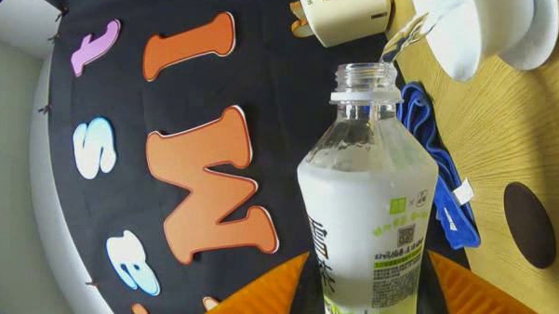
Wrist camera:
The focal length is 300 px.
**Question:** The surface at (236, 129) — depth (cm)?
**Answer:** Depth: 71.5cm.

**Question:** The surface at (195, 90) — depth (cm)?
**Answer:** Depth: 76.5cm.

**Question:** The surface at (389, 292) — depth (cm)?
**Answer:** Depth: 10.9cm.

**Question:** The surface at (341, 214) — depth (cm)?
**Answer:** Depth: 10.1cm.

